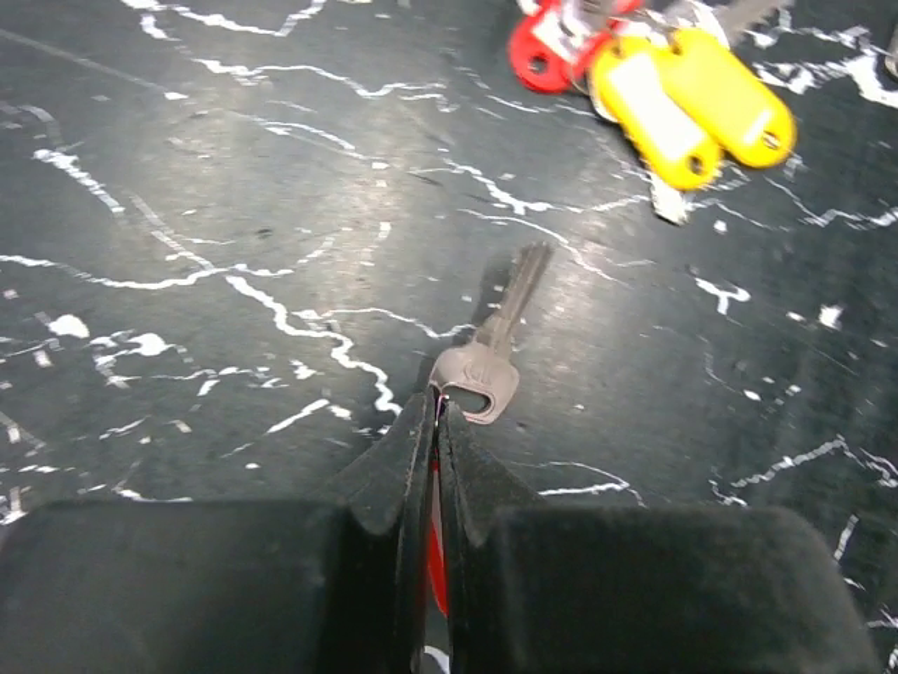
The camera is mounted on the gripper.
The longest measurement of one of the yellow keys is around 4.7cm.
The yellow keys have a depth from the camera of 15.4cm.
One of the yellow keys measures 2.1cm across.
